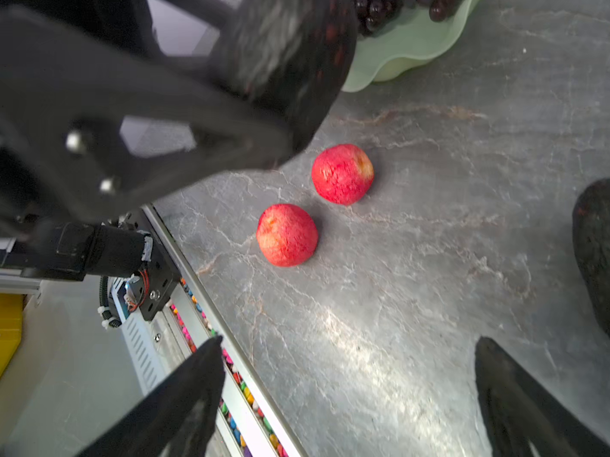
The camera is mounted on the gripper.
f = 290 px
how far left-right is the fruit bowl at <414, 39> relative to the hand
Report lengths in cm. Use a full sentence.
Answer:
With respect to the gripper tips, the lateral displacement of the fruit bowl at <414, 39> is 7.4 cm to the right.
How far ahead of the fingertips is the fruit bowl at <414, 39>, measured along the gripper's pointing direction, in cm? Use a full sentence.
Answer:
Counting only the direction the gripper points, the fruit bowl at <414, 39> is ahead of the jaw tips by 27.9 cm.
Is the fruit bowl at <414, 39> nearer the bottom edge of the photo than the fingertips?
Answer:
No.
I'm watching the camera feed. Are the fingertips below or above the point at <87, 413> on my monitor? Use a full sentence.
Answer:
The fingertips appear above the point at <87, 413> in the image.
